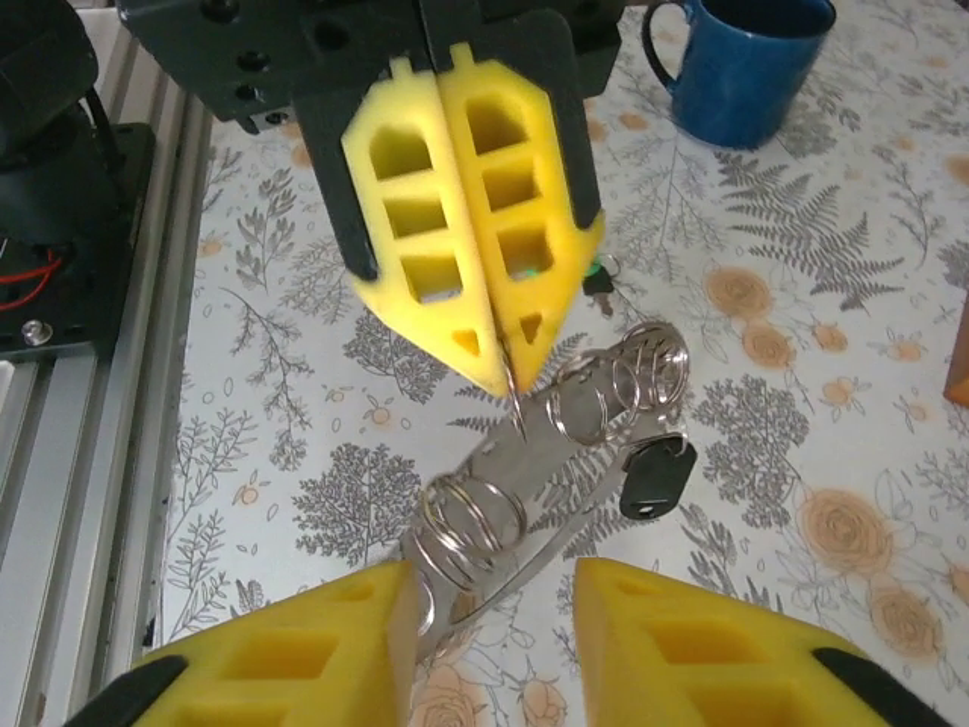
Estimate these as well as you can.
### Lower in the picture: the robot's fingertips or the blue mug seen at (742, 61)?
the robot's fingertips

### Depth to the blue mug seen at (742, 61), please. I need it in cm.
37.6 centimeters

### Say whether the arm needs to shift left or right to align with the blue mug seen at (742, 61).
right

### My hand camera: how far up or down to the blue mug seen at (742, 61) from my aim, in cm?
up by 8.8 centimeters

